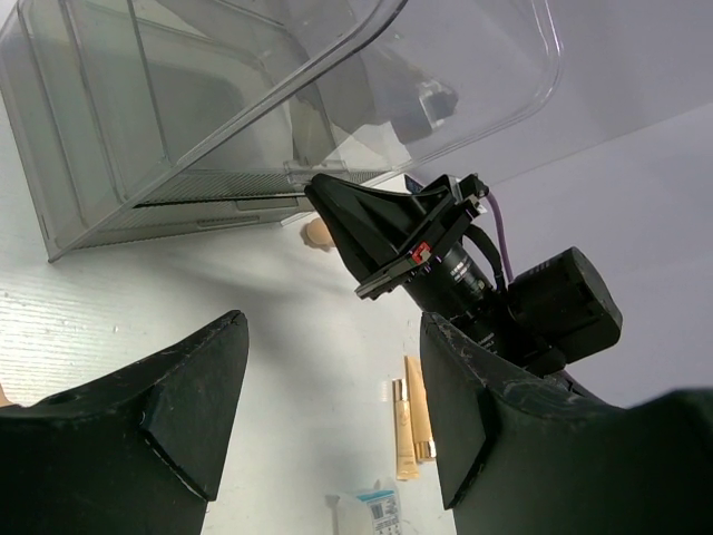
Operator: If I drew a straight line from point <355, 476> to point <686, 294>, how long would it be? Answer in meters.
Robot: It's about 0.556 meters.
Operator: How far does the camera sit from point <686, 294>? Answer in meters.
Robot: Somewhere near 0.645 meters.
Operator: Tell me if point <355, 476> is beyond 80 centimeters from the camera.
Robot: No
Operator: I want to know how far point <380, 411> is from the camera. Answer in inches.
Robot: Looks like 22.2 inches.
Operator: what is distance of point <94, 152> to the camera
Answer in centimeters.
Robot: The camera is 25.8 centimeters from point <94, 152>.
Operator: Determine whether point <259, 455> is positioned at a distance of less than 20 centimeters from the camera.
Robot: No
